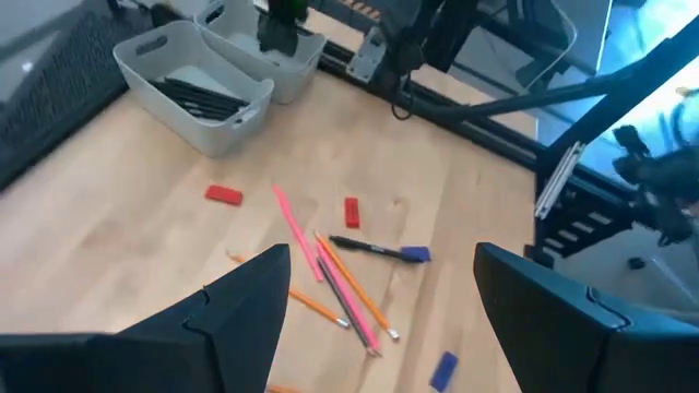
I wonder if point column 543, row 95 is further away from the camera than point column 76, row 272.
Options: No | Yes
Yes
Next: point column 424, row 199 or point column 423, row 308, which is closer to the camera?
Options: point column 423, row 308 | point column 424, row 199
point column 423, row 308
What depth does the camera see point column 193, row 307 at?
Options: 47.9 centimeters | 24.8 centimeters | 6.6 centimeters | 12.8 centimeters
6.6 centimeters
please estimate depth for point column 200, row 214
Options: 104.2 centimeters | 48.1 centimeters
48.1 centimeters
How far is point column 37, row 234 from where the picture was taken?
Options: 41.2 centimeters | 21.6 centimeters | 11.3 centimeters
41.2 centimeters
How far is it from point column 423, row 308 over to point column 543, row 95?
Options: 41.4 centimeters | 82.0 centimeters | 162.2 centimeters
41.4 centimeters
